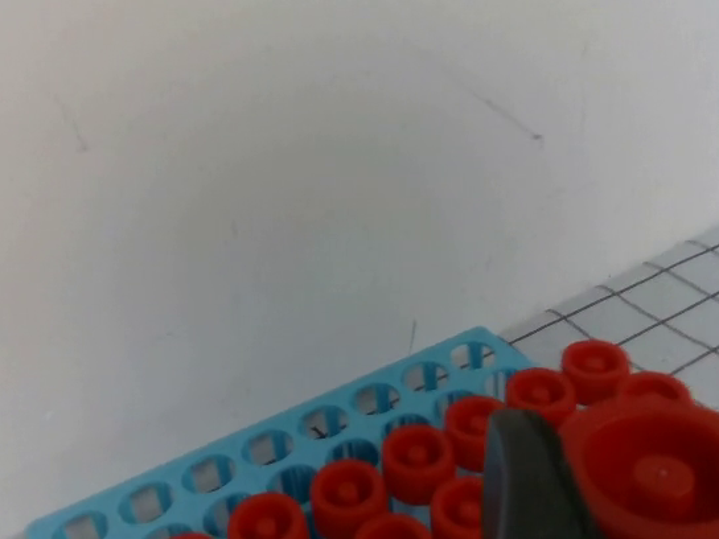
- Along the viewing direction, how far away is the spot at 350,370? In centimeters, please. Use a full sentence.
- The camera depth at the spot at 350,370 is 51.0 centimeters.
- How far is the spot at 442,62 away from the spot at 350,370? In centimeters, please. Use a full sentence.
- The distance of the spot at 442,62 from the spot at 350,370 is about 19.6 centimeters.
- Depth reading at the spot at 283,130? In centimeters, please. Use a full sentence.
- The camera depth at the spot at 283,130 is 41.6 centimeters.
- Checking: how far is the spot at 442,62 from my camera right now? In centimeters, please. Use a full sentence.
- The spot at 442,62 lies at roughly 45.5 centimeters from the camera.
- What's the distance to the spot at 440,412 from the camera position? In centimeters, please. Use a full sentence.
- In camera coordinates, the spot at 440,412 has a depth of 44.0 centimeters.
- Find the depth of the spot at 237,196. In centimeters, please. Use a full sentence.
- Judging by eye, the spot at 237,196 is 41.7 centimeters from the camera.
